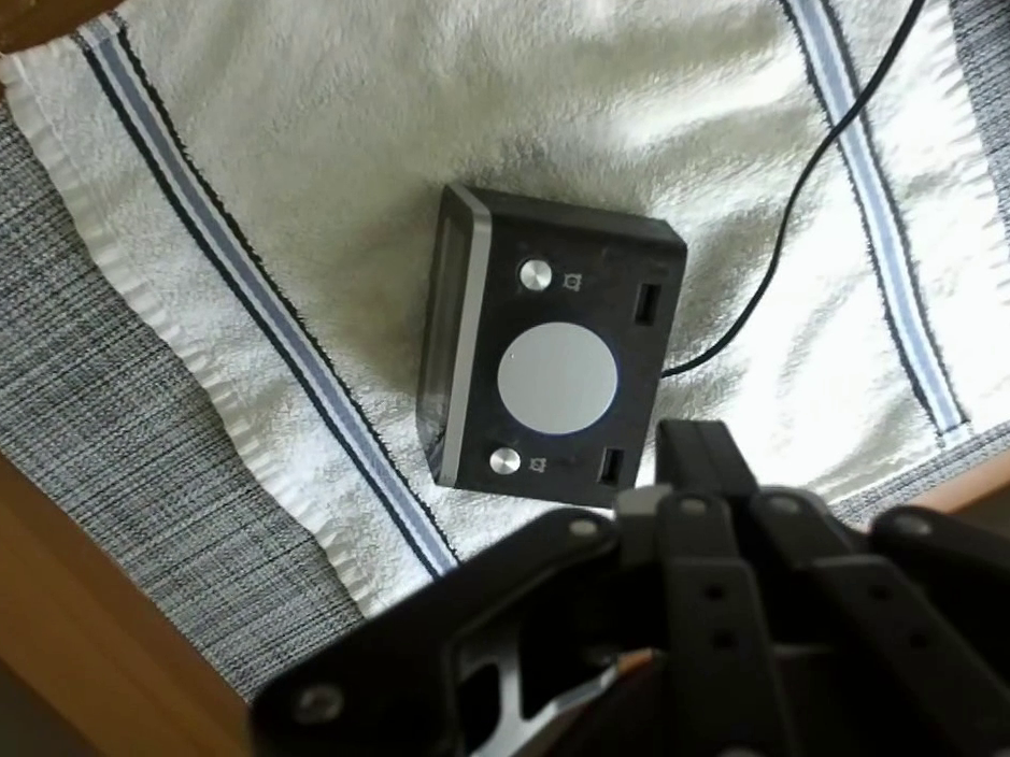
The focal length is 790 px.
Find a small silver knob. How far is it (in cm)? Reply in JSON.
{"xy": [503, 459], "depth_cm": 26.5}
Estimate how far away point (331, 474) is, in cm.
33.3
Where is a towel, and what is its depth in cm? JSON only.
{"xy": [255, 118], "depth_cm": 28.3}
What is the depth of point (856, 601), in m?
0.095
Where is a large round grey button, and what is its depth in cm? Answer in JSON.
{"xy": [556, 373], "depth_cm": 25.4}
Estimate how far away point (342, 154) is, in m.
0.289
